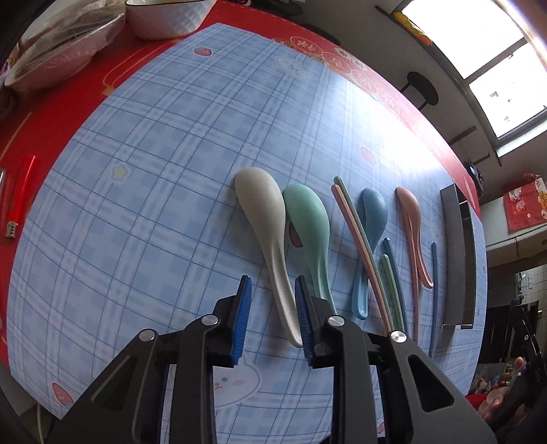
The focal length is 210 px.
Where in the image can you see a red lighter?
[21, 184]

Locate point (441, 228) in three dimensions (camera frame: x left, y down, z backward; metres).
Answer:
(-0.310, 0.002, -0.292)

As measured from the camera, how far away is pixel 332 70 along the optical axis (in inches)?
11.76

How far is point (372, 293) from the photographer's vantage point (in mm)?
191

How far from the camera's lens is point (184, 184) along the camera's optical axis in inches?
5.96

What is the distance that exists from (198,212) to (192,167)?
0.039 metres

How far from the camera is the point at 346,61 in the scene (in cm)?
34.7

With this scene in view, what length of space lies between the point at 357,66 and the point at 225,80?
37.4 centimetres

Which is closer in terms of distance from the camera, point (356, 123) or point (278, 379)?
point (278, 379)

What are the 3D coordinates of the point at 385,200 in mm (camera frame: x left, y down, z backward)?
(-143, -33, -236)

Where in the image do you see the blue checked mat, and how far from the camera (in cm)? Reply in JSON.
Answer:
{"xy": [154, 171], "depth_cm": 14.5}

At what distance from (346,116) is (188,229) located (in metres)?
0.257

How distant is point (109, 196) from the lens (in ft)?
0.412

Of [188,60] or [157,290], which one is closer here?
[157,290]

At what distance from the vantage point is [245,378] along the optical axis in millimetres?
128

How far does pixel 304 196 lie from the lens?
0.565 feet

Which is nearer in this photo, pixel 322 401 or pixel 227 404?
pixel 227 404

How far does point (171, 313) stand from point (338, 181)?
17.9 cm

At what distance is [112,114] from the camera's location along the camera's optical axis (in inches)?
5.44

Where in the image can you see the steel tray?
(458, 253)
